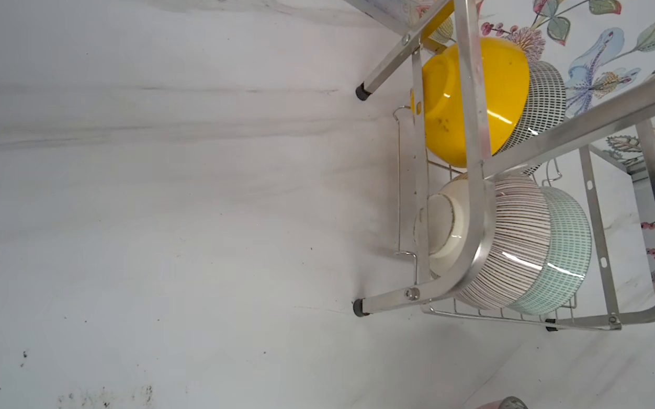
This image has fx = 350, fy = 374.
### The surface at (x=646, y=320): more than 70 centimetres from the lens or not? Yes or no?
No

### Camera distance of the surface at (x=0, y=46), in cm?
25.7 centimetres

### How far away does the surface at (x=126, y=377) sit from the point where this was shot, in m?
0.232 metres

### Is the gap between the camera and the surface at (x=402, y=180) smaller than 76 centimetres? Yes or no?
Yes

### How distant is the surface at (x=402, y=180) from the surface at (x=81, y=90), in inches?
12.2 inches

